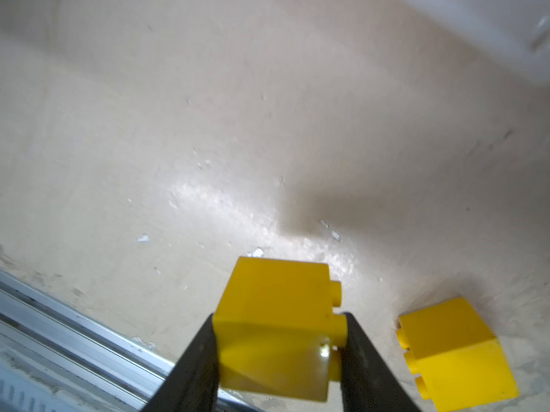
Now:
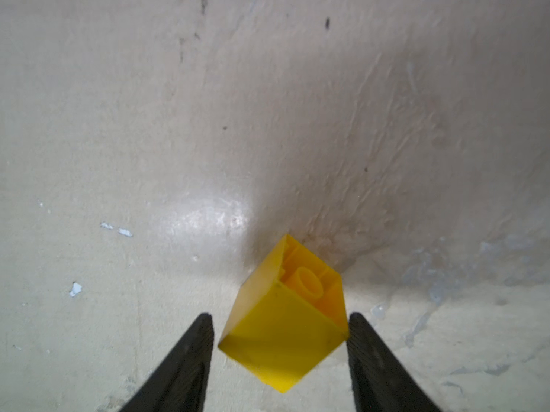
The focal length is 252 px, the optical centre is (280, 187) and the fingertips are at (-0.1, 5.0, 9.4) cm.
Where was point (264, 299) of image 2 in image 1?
[479, 345]
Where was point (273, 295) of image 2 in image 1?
[488, 347]
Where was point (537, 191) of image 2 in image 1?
out of view
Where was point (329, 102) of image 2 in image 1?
[549, 232]
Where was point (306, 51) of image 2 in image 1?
out of view
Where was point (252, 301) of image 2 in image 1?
[471, 342]
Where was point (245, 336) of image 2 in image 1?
[448, 361]
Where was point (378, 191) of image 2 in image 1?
[544, 301]
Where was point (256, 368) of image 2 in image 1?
[433, 385]
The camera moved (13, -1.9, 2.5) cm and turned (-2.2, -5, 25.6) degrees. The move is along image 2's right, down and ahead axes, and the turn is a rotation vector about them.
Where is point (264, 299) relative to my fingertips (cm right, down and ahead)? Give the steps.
In image 1: (479, 345)
Lens distortion: small
With the camera's turn undone = (479, 345) rotated by (2.2, 5, -25.6) degrees = (565, 233)
Disparity in x = 565 - 264 = 301 px
Pixels from centre = 565 - 280 = 285 px
Depth = (focal length * move right - pixels from centre * move ahead) / disparity = (252 * 13 - 285 * 2.5) / 301 = (3276 - 712.5) / 301 = 2563.5 / 301 = 8.5 cm
Right of the camera ≈ -0.5 cm
Down from the camera ≈ 3.5 cm
From the fingertips = (right, down, depth) - fingertips = (-0.5, 3.5, 8.5) - (-0.1, 5.0, 9.4) = (-0.4, -1.5, -0.9) cm
Is that point where the fingertips would close? maybe
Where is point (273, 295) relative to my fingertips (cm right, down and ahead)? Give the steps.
In image 1: (488, 347)
Lens distortion: small
With the camera's turn undone = (488, 347) rotated by (2.2, 5, -25.6) degrees = (576, 231)
Disparity in x = 576 - 273 = 303 px
Pixels from centre = 576 - 280 = 296 px
Depth = (focal length * move right - pixels from centre * move ahead) / disparity = (252 * 13 - 296 * 2.5) / 303 = (3276 - 740) / 303 = 2536 / 303 = 8.4 cm
Right of the camera ≈ -0.2 cm
Down from the camera ≈ 3.4 cm
From the fingertips = (right, down, depth) - fingertips = (-0.2, 3.4, 8.4) - (-0.1, 5.0, 9.4) = (-0.1, -1.6, -1.0) cm
Is that point where the fingertips would close? no
